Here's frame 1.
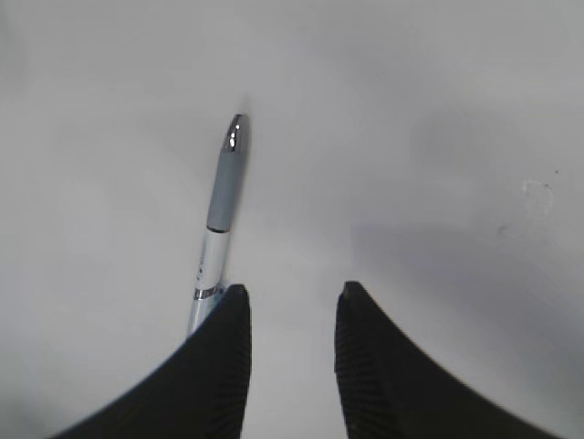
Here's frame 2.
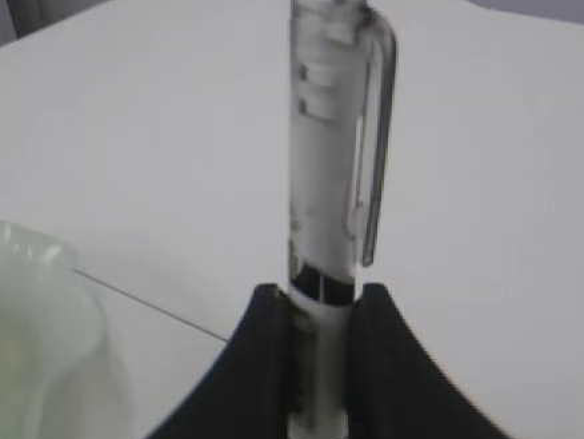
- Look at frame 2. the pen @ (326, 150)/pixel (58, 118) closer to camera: the pen @ (326, 150)
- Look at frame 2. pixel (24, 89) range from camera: 65.4 centimetres
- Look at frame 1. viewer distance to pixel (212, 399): 6.9 centimetres
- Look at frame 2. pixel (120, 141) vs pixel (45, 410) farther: pixel (120, 141)
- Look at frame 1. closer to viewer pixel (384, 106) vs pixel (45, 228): pixel (384, 106)
